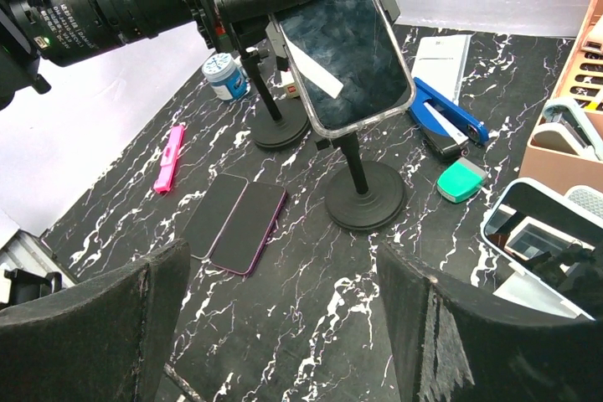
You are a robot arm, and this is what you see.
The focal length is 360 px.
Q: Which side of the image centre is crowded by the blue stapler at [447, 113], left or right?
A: Right.
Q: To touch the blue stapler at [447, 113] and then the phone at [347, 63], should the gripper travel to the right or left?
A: Left.
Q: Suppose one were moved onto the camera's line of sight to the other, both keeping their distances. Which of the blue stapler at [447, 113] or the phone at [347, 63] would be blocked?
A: The blue stapler.
